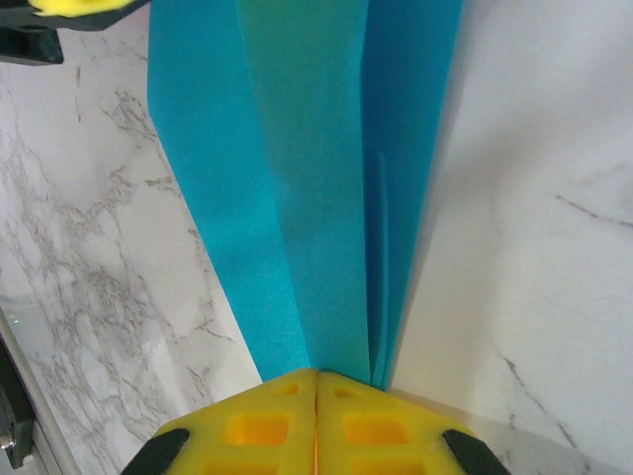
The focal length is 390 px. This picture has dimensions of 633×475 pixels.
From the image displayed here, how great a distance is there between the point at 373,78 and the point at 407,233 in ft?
0.094

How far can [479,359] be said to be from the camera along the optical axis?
0.228 feet

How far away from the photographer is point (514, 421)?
0.220 ft

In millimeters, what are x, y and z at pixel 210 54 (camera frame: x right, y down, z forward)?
(-27, -47, 98)

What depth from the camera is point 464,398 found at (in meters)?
0.072

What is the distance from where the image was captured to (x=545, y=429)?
0.210ft

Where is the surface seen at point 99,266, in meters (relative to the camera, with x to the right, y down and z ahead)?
(-0.094, 0.011, 0.168)

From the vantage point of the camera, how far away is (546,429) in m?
0.064

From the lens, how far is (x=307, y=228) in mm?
86

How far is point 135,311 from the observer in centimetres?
15.3

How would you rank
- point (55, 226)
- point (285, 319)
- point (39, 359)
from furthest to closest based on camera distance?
point (39, 359), point (55, 226), point (285, 319)

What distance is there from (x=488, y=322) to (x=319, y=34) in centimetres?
6.2

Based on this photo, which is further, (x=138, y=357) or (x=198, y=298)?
(x=138, y=357)

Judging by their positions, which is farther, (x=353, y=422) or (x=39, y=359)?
(x=39, y=359)

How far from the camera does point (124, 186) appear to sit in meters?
0.145

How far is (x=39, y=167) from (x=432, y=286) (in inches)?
8.42

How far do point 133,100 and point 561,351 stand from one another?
140mm
